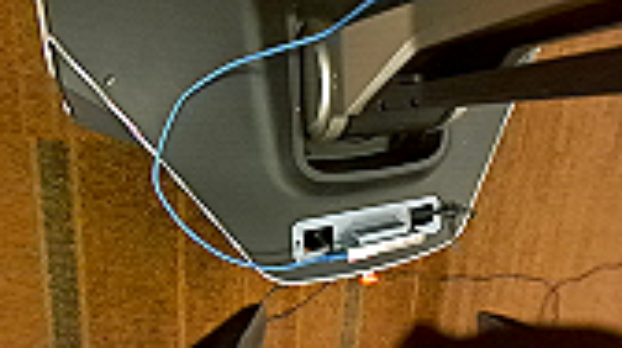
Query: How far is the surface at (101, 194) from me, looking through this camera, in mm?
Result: 626 mm
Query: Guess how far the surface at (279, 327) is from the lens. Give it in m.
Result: 0.818 m
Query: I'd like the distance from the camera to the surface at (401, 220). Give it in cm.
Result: 45.2 cm
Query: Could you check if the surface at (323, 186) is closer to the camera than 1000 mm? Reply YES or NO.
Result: YES
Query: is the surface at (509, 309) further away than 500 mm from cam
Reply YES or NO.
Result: YES
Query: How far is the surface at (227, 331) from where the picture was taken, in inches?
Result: 4.2 in
